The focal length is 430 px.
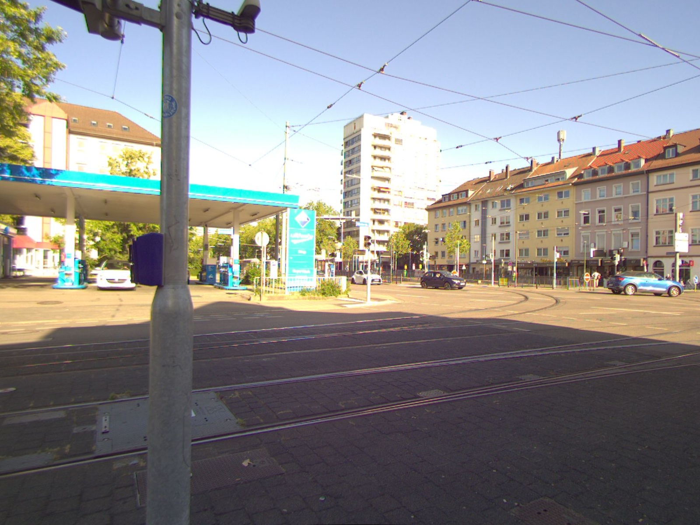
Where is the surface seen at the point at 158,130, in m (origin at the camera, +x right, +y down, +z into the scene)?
(-0.70, -0.46, 1.60)

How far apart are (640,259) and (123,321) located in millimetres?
56920

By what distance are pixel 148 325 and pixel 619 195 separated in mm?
62940

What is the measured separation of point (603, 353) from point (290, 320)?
7031 millimetres

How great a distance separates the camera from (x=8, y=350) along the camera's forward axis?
6.66 meters

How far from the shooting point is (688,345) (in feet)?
25.6

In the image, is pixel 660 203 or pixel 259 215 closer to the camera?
pixel 259 215

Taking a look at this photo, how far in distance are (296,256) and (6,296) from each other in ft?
35.3

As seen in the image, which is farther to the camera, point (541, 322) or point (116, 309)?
point (116, 309)

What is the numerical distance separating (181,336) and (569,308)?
1268cm

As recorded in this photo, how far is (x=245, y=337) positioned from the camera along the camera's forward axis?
26.6 feet

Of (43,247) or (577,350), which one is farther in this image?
(43,247)

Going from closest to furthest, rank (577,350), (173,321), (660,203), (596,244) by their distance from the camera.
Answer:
(577,350), (173,321), (660,203), (596,244)

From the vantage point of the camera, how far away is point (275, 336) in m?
8.42

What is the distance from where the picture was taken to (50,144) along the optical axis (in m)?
49.4

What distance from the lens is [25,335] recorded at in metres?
8.35

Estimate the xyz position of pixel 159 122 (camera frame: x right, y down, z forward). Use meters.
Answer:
(-0.71, -0.50, 1.63)

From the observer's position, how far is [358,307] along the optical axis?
15.2 m

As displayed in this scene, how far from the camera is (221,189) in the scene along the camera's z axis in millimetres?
22312

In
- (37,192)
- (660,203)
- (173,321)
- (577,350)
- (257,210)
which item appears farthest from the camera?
(660,203)

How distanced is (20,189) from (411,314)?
20750mm

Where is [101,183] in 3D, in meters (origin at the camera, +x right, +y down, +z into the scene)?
(-11.20, -3.41, 19.76)

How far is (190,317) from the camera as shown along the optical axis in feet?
39.5
